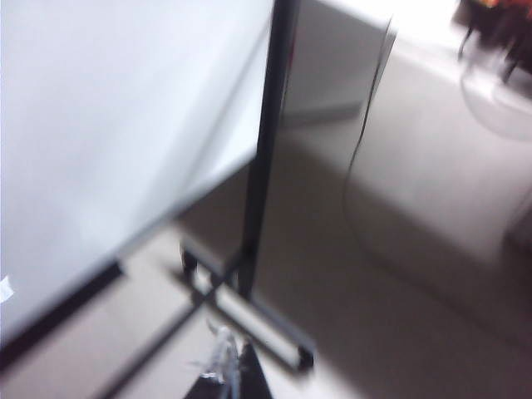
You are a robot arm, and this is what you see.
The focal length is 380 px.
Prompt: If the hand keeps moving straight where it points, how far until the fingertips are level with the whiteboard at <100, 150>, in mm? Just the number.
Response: 307

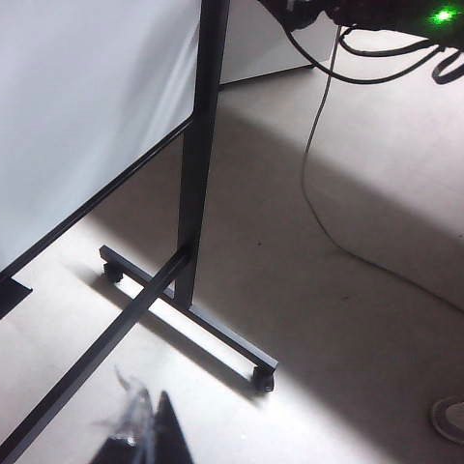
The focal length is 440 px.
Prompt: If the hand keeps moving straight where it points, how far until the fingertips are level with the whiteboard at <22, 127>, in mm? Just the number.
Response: 279

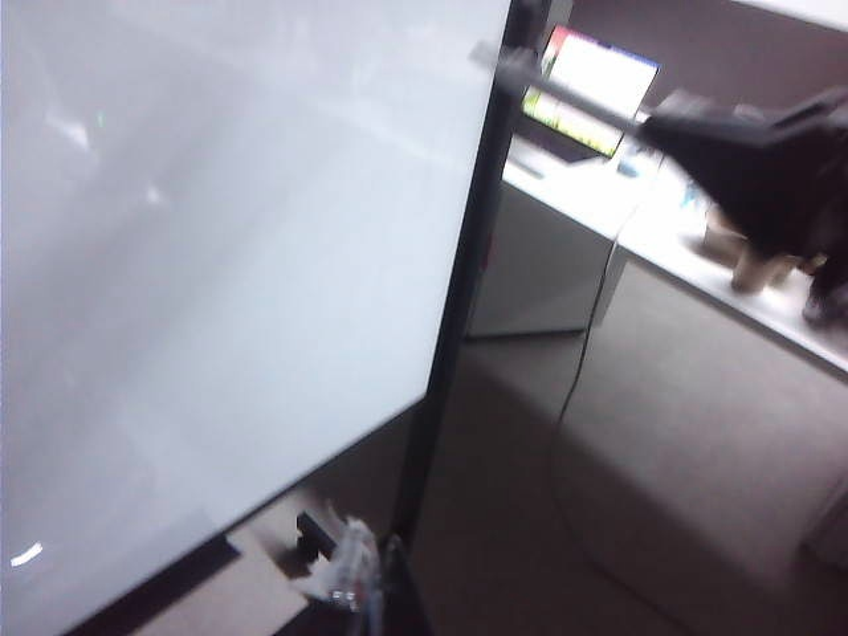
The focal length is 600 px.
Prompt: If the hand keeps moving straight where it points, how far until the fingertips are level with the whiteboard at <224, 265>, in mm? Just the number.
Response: 341

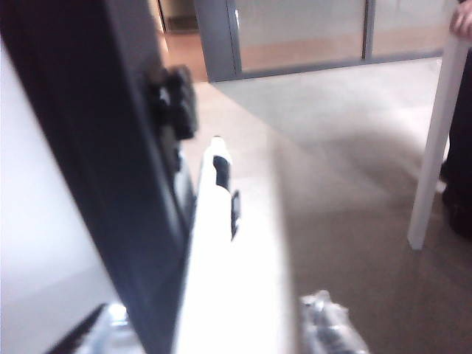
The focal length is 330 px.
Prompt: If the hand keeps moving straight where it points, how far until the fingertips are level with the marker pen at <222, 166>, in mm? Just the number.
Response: 82

